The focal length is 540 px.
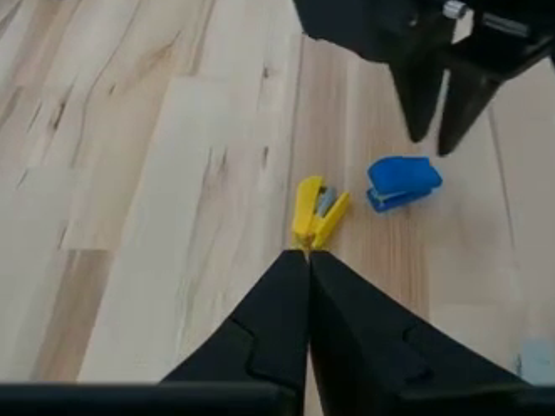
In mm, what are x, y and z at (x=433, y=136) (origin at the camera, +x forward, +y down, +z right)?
(336, -44, 96)

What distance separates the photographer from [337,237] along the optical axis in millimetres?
305

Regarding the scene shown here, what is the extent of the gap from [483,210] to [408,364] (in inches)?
10.18

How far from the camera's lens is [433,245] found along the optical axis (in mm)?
295

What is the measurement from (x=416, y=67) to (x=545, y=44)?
6.6cm

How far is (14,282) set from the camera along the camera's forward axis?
0.319m

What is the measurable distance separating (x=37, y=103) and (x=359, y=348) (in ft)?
1.327

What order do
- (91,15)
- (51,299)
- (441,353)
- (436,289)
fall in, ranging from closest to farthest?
(441,353) → (436,289) → (51,299) → (91,15)

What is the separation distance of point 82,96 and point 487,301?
0.313 meters

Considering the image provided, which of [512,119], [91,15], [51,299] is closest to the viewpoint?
[51,299]

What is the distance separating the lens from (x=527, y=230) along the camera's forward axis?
291 millimetres

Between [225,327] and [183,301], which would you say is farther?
[183,301]

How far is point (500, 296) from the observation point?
0.899 ft

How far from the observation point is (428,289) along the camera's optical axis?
0.921ft

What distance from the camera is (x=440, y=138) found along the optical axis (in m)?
0.270

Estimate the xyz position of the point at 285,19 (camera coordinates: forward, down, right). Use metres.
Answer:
(0.424, -0.150, 0.006)

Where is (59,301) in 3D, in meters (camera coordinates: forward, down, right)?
(0.307, 0.053, -0.124)

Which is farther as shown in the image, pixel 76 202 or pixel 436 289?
pixel 76 202

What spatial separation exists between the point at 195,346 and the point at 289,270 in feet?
0.659

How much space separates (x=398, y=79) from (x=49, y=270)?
0.740 ft

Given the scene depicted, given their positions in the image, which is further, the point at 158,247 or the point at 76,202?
the point at 76,202

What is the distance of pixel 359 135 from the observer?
0.345 meters

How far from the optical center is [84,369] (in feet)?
0.926
